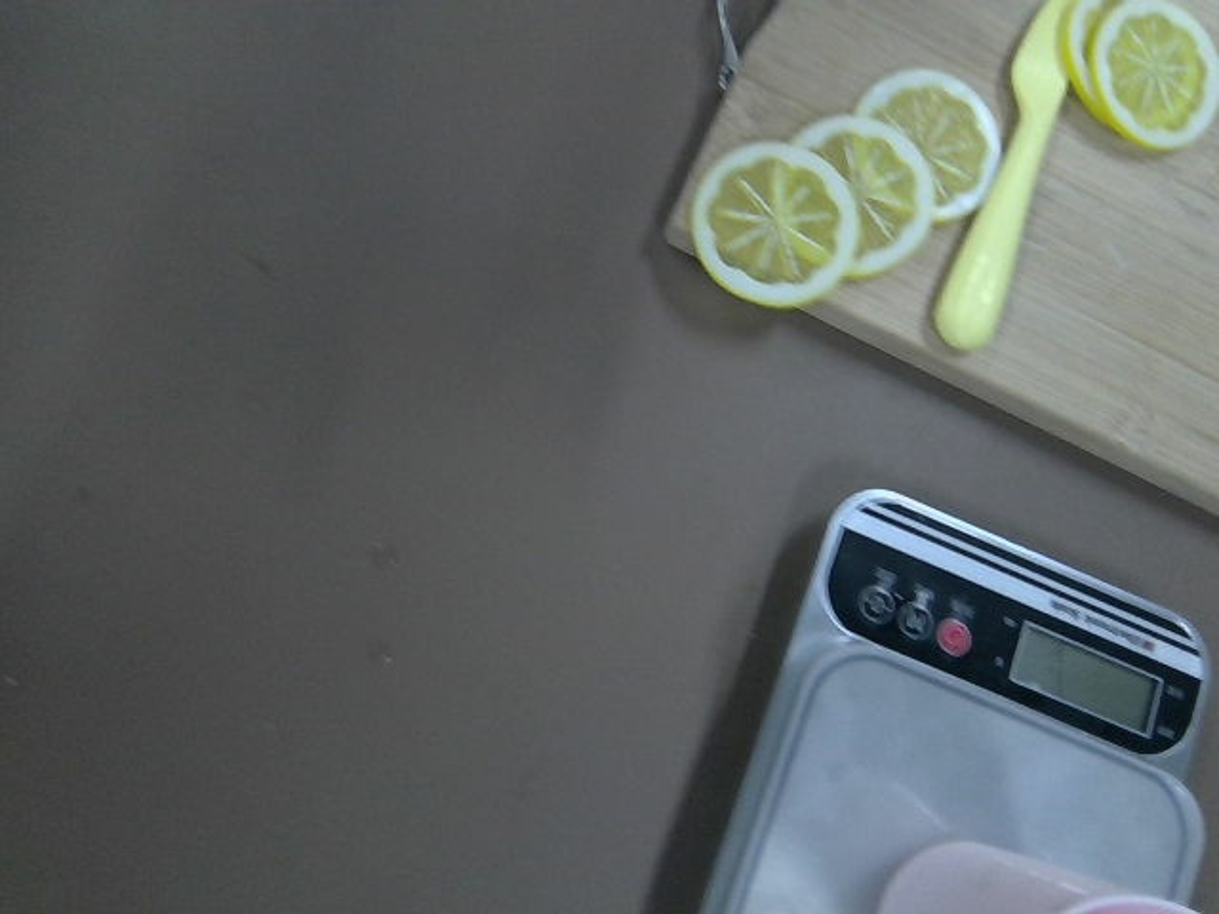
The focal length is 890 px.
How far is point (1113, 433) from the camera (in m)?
0.338
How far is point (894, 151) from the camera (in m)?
0.333
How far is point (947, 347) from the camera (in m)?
0.337
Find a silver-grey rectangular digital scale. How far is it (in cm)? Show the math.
Position in the image: (976, 694)
Opposite edges: (774, 694), (1202, 837)
Size in the image = √((1202 - 774)² + (837 - 694)²) = 451 px
True size ≈ 15.5 cm
Distance from the camera = focal length · true size / size in the image = 890 · 15.5 / 451 = 30.6 cm
